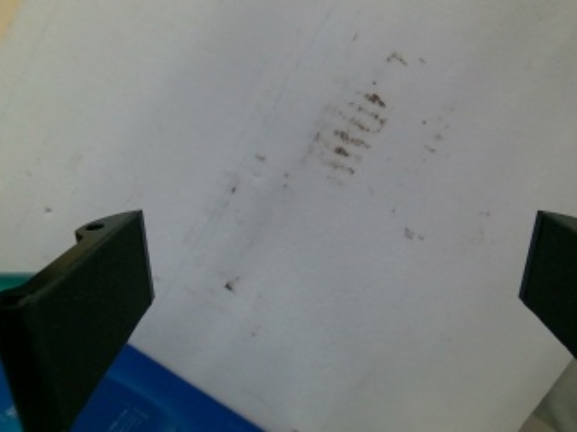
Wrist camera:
The z-distance from the camera to the spot at pixel column 354, row 238 is 11.7 inches.
In this image, the depth of the spot at pixel column 320, row 366 is roughly 12.2 inches.
The spot at pixel column 525, row 26 is at a depth of 10.7 inches.
